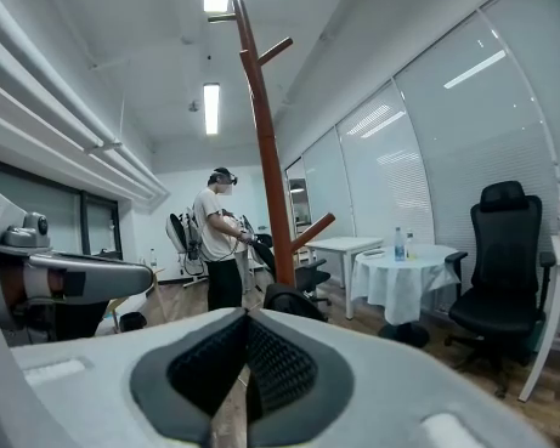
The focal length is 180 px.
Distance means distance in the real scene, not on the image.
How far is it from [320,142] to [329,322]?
269.1 cm

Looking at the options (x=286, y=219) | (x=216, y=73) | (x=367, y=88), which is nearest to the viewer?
(x=286, y=219)

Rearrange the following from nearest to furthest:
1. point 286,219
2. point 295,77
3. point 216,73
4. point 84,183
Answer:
point 286,219 < point 84,183 < point 216,73 < point 295,77

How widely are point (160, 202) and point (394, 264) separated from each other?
4.147 meters

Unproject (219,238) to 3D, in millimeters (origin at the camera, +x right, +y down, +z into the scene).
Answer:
(-531, 131, 1546)

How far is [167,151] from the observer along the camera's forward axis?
354.5 cm

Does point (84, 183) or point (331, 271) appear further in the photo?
point (331, 271)

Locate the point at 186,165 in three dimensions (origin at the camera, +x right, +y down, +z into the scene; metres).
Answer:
(-2.101, -1.353, 3.701)

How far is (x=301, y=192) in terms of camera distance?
4270mm

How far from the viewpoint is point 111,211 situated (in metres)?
2.242

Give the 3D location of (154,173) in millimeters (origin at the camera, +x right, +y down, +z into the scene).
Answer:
(-2791, -1175, 3438)

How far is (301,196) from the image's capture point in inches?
168.86

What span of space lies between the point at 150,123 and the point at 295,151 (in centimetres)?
306.0

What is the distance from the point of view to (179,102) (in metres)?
2.481

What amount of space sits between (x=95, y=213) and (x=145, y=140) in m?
2.078

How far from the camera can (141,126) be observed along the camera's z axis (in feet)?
8.900

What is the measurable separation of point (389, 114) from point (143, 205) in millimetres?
4223

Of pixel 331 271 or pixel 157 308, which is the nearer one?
pixel 157 308

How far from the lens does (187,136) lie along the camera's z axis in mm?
3607

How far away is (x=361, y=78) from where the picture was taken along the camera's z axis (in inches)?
75.24

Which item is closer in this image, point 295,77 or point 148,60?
point 148,60

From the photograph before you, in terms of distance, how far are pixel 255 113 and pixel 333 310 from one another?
2.270 m

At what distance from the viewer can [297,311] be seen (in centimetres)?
24.5
